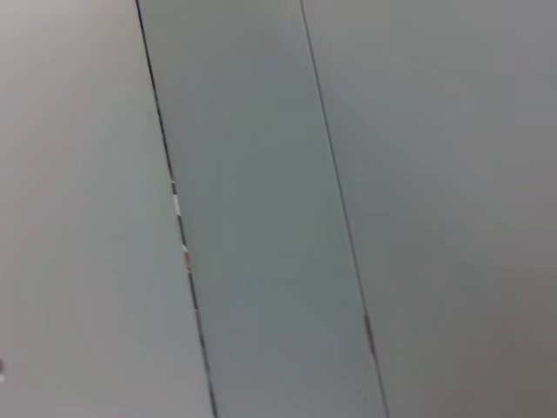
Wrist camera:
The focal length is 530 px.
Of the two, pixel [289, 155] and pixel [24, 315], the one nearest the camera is pixel [289, 155].
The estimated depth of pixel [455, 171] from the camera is 48.2 cm.
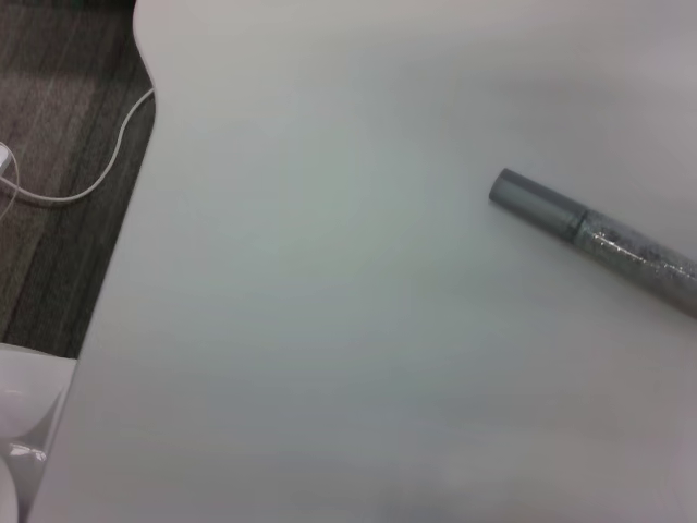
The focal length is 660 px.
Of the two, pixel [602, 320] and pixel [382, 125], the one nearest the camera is pixel [602, 320].
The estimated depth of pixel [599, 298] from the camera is 22.5 cm.
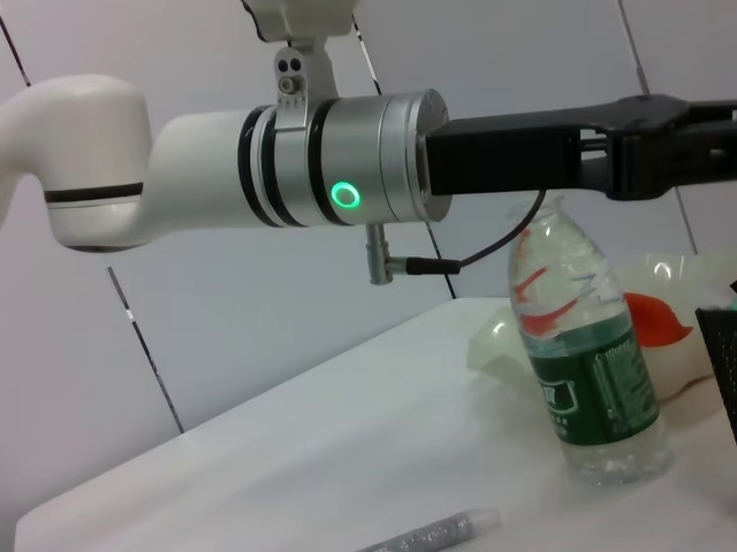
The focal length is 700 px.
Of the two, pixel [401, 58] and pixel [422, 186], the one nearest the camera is pixel [422, 186].
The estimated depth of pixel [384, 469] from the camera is 51.6 cm.
